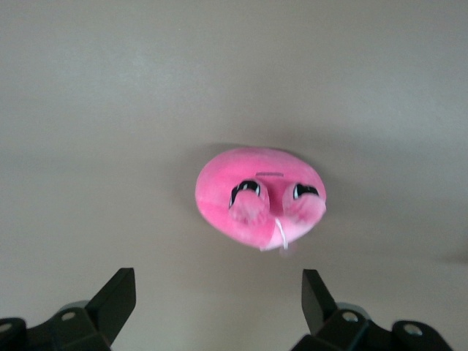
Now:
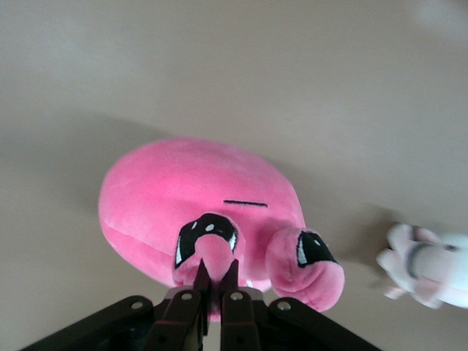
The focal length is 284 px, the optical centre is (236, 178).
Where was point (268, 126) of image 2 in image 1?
[389, 148]
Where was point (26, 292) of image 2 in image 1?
[193, 313]
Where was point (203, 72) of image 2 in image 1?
[326, 111]
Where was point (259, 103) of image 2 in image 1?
[379, 128]
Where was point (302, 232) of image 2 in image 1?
moved
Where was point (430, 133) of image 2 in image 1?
out of view
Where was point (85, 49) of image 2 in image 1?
[226, 111]
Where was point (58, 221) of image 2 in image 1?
[213, 255]
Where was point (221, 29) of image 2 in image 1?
[340, 70]
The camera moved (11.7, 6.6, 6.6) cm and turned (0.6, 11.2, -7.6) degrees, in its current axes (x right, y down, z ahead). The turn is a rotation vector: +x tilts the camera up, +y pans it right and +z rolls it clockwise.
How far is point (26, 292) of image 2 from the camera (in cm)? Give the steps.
Same point in image 1: (193, 313)
Lens distortion: small
Without the rotation = (193, 313) rotated by (-0.6, -11.2, 7.6) degrees = (114, 313)
Disparity in x = 114 − 26 = 88 px
Pixels from centre = 114 − 236 = -122 px
Depth = (focal length × move right − pixels from centre × move ahead) / disparity = (284 × 11.7 − (-122) × 6.6) / 88 = (3322.8 − (-805.2)) / 88 = 4128 / 88 = 46.9 cm
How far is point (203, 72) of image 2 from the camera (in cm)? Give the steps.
Same point in image 1: (326, 111)
Lens distortion: small
Without the rotation = (326, 111) rotated by (-0.6, -11.2, 7.6) degrees = (275, 125)
Disparity in x = 275 − 203 = 72 px
Pixels from centre = 275 − 236 = 39 px
Depth = (focal length × move right − pixels from centre × move ahead) / disparity = (284 × 11.7 − 39 × 6.6) / 72 = (3322.8 − 257.4) / 72 = 3065.4 / 72 = 42.6 cm
